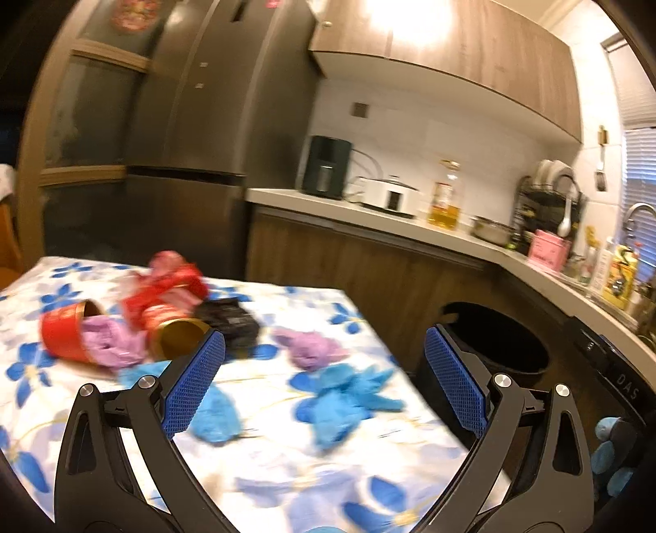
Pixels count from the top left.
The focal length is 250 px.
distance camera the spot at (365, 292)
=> Approximately 91.3 cm.
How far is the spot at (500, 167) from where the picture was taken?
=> Looks like 113.8 cm.
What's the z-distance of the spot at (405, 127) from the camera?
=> Approximately 121.1 cm.
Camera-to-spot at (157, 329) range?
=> Depth: 19.3 cm.
